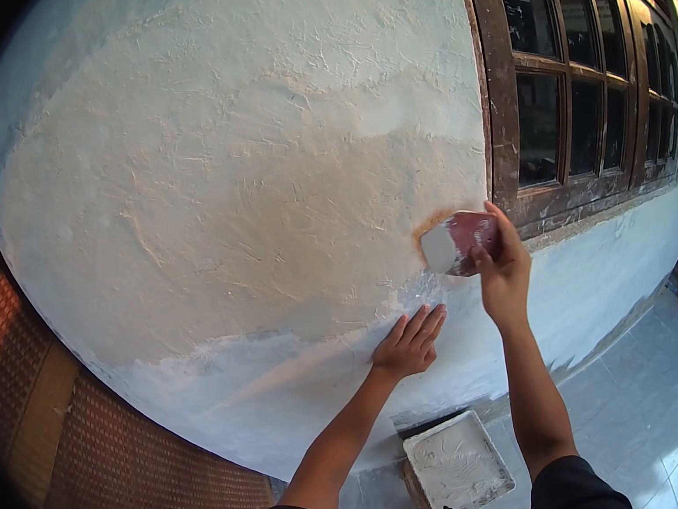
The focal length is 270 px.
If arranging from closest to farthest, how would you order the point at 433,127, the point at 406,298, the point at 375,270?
the point at 433,127, the point at 375,270, the point at 406,298

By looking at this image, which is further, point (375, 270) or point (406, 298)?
point (406, 298)

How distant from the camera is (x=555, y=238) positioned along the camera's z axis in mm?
391

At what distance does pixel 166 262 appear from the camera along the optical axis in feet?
1.007

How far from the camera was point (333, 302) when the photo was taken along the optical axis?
1.245ft

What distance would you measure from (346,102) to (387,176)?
0.311ft

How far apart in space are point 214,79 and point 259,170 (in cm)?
11.1

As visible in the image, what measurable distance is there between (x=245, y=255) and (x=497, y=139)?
0.369 metres

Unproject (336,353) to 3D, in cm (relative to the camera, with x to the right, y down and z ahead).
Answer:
(-0.7, 16.9, 44.7)

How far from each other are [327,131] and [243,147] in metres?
0.087

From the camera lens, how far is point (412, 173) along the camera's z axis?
11.40 inches

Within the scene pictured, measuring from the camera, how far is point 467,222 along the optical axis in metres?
0.286

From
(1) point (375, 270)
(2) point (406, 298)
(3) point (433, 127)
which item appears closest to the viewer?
(3) point (433, 127)

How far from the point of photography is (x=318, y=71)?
217 mm

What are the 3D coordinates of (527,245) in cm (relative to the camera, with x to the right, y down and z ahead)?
(33.4, -1.9, 40.1)

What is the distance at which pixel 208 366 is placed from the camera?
0.433 meters

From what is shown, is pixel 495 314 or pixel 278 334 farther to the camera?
pixel 278 334

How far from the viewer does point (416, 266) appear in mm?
364

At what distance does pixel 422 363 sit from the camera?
17.44 inches

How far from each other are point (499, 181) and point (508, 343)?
23.3cm

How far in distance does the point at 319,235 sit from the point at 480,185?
0.213 metres

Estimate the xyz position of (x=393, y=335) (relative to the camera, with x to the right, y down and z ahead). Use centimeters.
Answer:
(8.7, 13.3, 42.5)

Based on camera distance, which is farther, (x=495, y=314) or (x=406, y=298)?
(x=406, y=298)
